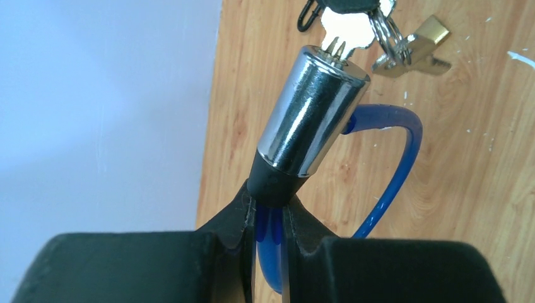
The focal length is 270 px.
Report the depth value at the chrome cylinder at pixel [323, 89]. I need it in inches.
About 3.2 inches
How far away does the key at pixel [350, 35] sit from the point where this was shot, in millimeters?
About 81 millimeters
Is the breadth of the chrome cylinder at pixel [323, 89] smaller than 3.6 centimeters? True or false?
True
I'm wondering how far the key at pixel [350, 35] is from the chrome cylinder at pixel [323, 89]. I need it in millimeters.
About 18 millimeters
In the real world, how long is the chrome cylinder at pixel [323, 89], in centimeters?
About 4.0 centimeters
